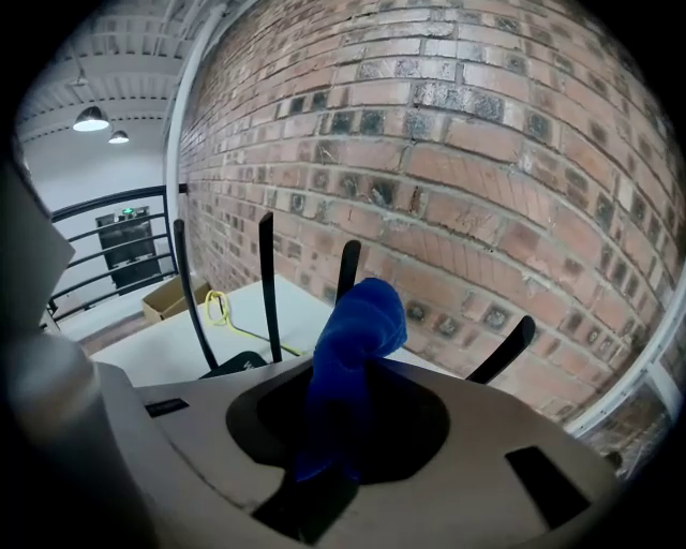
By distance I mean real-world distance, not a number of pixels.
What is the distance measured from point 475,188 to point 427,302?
20.1 cm

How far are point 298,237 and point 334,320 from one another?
0.334 meters

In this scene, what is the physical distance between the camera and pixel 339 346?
0.079 meters

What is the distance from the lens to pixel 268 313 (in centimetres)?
16.6

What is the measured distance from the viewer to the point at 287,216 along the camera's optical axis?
0.388m

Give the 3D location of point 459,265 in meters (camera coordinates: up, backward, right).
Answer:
(0.015, -0.223, 0.183)

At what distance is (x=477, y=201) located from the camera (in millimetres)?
182

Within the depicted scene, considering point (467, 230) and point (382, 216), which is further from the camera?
point (382, 216)

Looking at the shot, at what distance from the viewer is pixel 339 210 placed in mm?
307

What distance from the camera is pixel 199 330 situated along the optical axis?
0.140m

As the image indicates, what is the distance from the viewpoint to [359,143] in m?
0.243

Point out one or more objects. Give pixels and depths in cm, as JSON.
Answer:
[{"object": "cloth", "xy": [359, 323], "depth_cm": 9.3}]

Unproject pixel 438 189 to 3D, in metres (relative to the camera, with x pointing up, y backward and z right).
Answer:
(0.130, -0.207, 0.145)

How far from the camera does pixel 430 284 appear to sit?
0.257 m

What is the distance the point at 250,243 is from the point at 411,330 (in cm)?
56.7

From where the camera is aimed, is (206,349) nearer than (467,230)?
Yes

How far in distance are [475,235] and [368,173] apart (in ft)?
0.664

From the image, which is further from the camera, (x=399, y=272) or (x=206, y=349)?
(x=399, y=272)
